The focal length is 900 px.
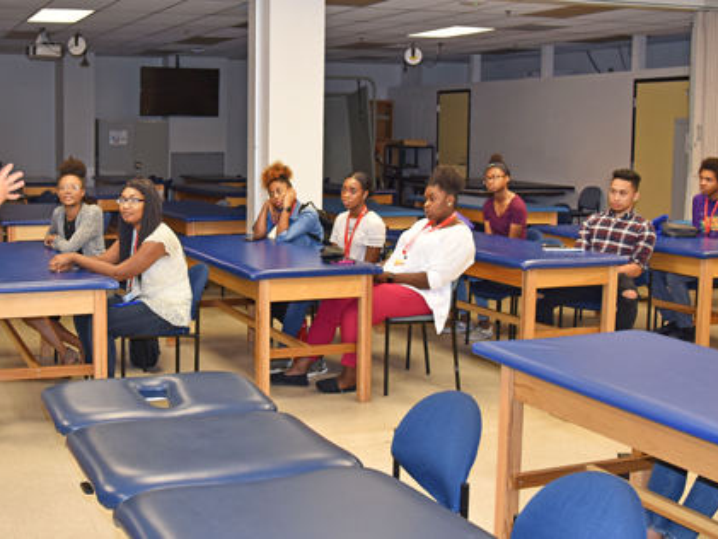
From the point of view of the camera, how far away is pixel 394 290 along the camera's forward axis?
4576 mm

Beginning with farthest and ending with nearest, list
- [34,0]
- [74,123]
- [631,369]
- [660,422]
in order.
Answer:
[74,123]
[34,0]
[631,369]
[660,422]

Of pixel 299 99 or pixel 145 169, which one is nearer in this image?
pixel 299 99

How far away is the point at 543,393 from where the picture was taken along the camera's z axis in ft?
7.94

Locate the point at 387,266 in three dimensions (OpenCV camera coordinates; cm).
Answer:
(15, -1, 469)

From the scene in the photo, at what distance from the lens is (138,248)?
4.24 metres

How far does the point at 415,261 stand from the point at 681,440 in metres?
2.64

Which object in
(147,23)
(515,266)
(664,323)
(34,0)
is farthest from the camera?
(147,23)

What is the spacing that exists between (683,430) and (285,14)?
16.6ft

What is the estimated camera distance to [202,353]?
216 inches

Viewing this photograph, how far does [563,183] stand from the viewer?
11.5 m

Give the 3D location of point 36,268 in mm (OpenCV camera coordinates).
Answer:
(-1447, -4, 4058)

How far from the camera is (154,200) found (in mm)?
4284

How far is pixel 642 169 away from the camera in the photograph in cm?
1026

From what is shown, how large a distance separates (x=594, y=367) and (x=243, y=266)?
2.28 m

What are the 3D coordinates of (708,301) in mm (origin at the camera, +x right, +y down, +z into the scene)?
(2030, 183, 5175)

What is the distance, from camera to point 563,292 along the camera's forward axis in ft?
16.4

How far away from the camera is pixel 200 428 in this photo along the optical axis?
2.00 m

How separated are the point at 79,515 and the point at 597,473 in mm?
2104

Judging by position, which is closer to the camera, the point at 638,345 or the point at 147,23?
the point at 638,345

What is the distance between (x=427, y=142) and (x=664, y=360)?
11.8m

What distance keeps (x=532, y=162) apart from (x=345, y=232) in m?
7.25

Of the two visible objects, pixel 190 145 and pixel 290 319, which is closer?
pixel 290 319
